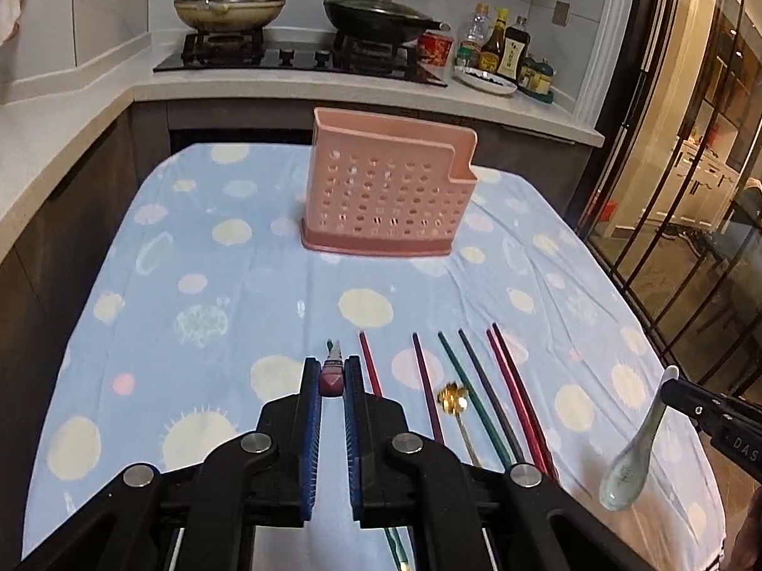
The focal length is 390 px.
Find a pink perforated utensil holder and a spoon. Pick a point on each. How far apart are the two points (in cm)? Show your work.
Pink perforated utensil holder: pixel (391, 182), depth ~ 38.1 cm
Spoon: pixel (454, 397), depth ~ 30.1 cm
Difference in the image plane ~ 20.0 cm
Depth difference = 38.1 - 30.1 = 8.0 cm
Straight-line distance = sqrt(difference in the image plane**2 + depth difference**2) = sqrt(20.0**2 + 8.0**2) = 21.5 cm
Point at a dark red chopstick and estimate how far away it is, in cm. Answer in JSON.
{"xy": [426, 382], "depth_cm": 31.7}
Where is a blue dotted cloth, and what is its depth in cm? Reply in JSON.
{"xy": [204, 317], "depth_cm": 33.9}
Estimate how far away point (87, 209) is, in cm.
58.3
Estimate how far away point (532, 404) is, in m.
0.310
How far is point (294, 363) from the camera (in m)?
0.318
